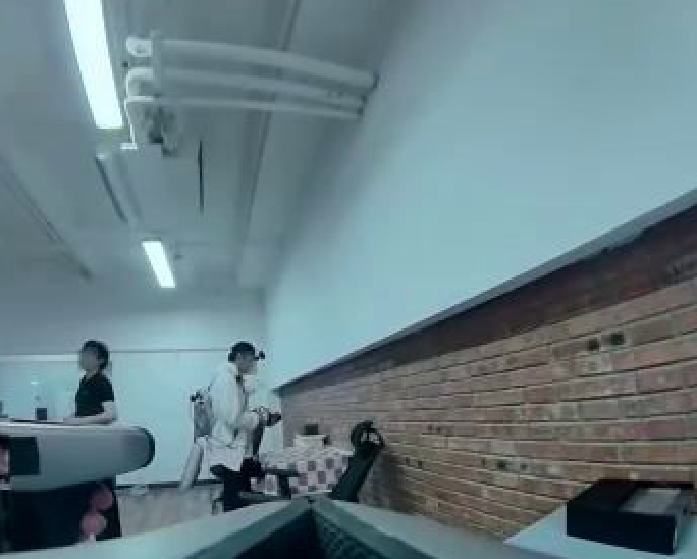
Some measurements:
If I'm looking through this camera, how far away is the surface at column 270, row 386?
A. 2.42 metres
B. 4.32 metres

B

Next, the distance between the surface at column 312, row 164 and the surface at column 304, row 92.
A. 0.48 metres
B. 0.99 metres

B

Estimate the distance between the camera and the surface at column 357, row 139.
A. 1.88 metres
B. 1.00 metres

A

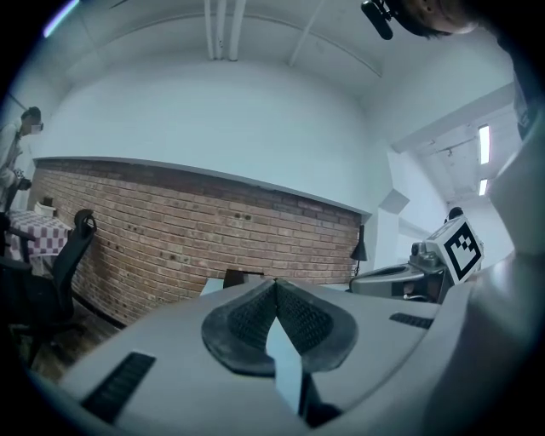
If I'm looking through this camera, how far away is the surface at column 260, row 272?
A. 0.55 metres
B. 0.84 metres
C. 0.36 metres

B

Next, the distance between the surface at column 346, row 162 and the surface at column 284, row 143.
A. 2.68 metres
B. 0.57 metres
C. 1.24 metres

B

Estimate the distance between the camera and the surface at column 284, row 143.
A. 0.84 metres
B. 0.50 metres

A

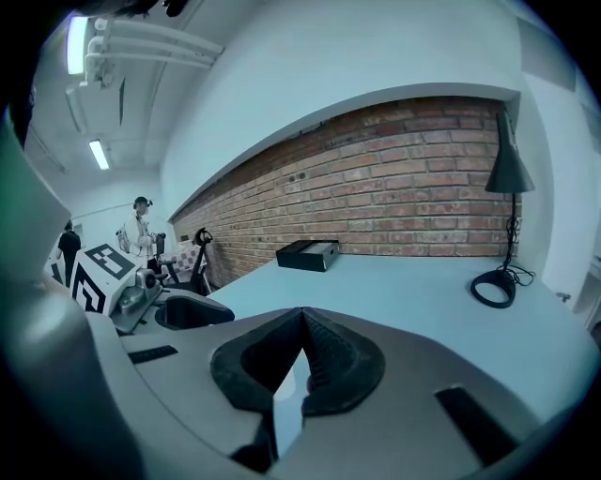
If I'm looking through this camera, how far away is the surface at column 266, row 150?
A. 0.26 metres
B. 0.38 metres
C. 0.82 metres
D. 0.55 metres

C

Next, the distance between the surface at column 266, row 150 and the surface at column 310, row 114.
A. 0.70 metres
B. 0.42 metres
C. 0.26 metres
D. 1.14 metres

B

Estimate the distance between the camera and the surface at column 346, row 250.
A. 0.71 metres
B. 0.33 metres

A

